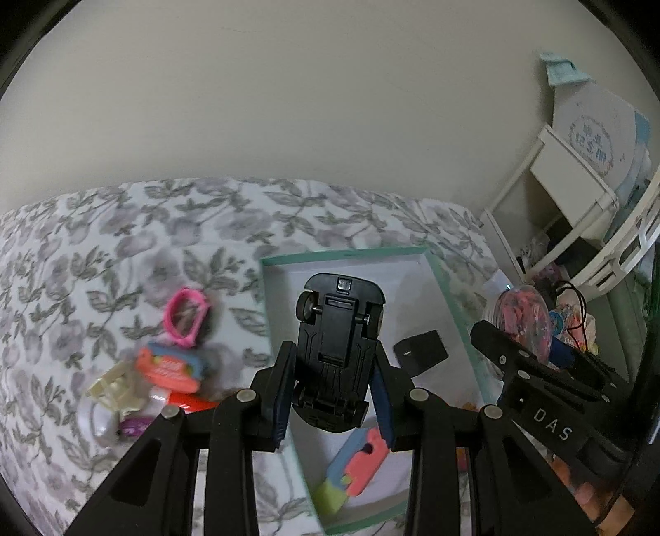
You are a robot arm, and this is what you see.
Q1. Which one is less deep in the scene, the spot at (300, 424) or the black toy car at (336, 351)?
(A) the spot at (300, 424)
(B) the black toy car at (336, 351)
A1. B

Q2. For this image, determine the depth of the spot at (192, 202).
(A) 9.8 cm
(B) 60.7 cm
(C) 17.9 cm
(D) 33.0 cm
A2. D

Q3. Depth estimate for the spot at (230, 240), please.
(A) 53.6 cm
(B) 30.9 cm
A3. B

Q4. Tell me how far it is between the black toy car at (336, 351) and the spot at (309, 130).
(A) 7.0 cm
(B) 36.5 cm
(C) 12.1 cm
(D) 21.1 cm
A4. B

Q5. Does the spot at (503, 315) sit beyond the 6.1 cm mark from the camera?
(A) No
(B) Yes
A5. B

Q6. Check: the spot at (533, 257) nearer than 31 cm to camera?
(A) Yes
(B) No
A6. B

